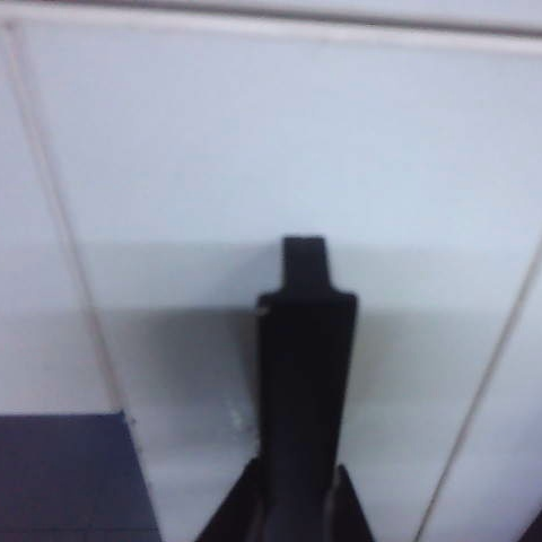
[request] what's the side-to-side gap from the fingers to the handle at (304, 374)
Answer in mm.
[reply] 4 mm right
